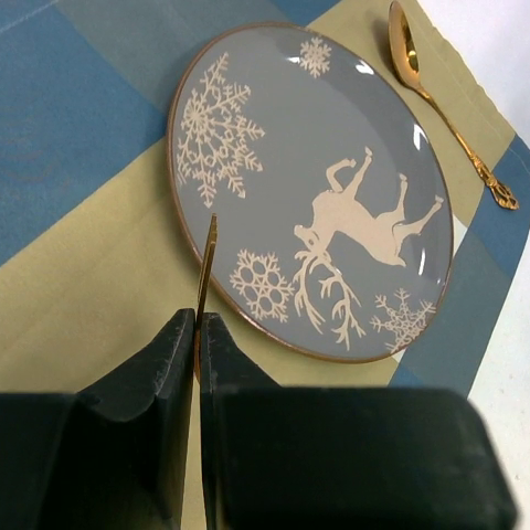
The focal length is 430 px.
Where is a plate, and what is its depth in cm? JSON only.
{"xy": [294, 144], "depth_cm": 26.8}
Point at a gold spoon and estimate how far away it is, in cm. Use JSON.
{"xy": [402, 46], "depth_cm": 33.0}
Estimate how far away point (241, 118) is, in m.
0.25
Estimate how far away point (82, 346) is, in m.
0.19
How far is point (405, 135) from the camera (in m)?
0.31
